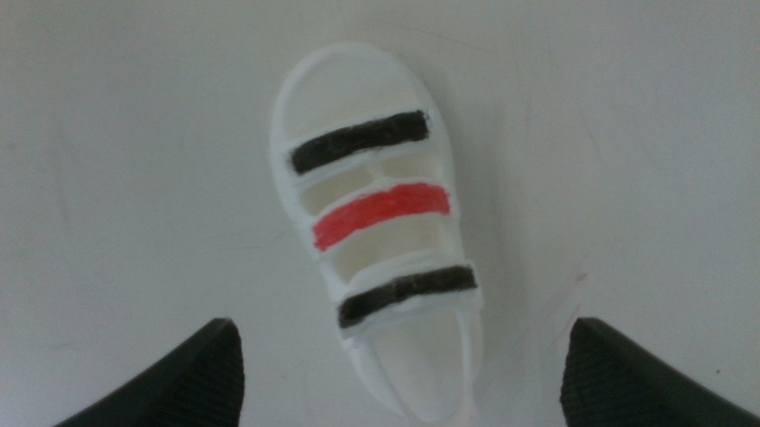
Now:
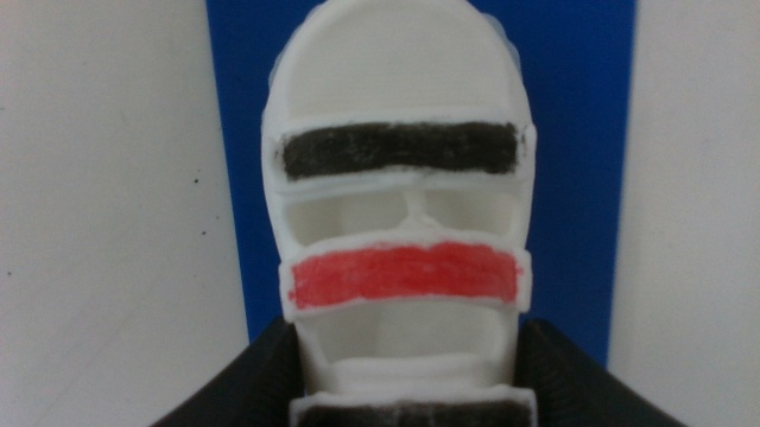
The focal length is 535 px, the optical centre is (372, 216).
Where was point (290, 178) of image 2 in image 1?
moved
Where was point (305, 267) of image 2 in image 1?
moved
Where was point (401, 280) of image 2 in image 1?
moved
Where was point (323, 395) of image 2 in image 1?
moved
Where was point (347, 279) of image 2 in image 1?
moved
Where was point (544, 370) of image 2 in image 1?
on the gripper
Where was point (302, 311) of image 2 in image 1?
moved
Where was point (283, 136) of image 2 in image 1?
moved
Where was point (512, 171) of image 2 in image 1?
moved
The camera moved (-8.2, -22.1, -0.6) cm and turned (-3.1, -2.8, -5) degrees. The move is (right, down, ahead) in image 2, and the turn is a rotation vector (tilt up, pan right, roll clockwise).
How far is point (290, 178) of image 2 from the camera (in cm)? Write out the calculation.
In image 1: it moved, so can't triangulate
Depth by eye ≈ 9.1 cm
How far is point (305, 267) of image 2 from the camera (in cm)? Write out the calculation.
In image 1: it moved, so can't triangulate
Depth by eye ≈ 9.1 cm
